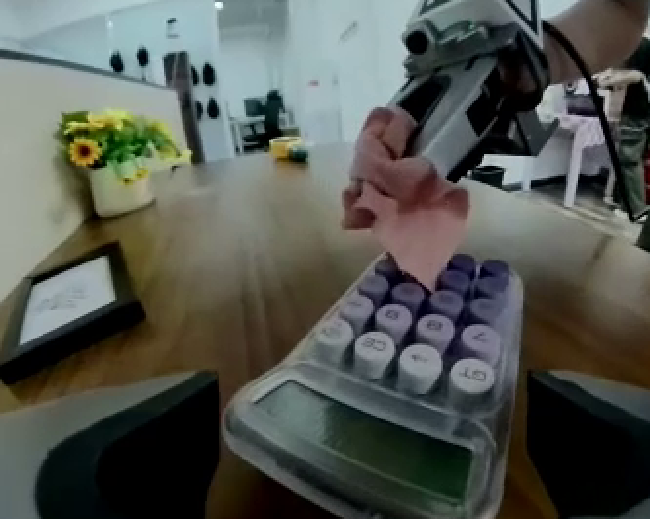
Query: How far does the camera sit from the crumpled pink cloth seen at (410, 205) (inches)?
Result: 6 inches
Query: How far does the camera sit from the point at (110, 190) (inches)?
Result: 16 inches
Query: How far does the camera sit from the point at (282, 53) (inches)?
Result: 136 inches
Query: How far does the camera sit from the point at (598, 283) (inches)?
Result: 6 inches
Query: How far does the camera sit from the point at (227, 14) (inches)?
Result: 121 inches
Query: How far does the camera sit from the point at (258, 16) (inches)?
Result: 124 inches
